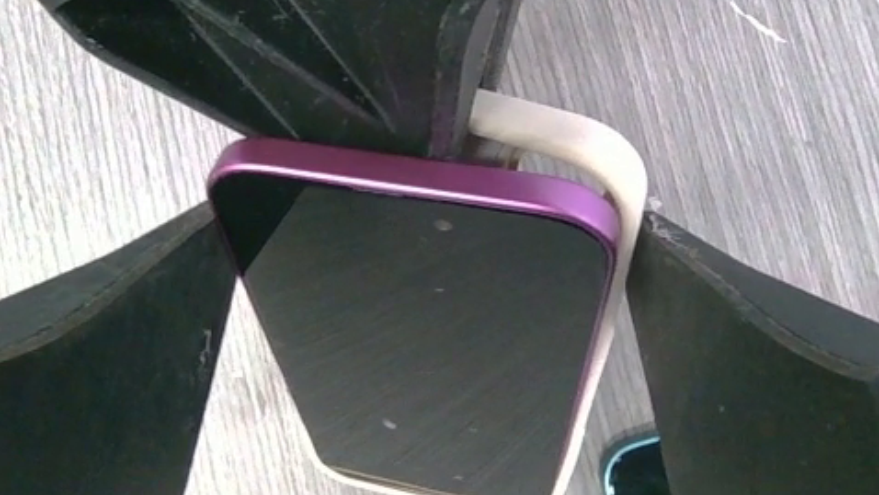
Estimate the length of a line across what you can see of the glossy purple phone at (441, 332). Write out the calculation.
Actual span ~ 6.6 cm
Endpoints: (252, 302), (593, 357)
Span in the image = sqrt((593 - 252)**2 + (357 - 302)**2) = 345 px
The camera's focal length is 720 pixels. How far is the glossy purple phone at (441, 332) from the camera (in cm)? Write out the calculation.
Distance = focal length * actual span / span in the image = 720 * 6.6 / 345 = 13.8 cm
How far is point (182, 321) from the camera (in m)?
0.12
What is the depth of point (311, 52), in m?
0.10
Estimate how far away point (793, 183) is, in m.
0.25
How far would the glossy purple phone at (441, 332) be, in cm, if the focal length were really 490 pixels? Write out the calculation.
Distance = focal length * actual span / span in the image = 490 * 6.6 / 345 = 9.4 cm
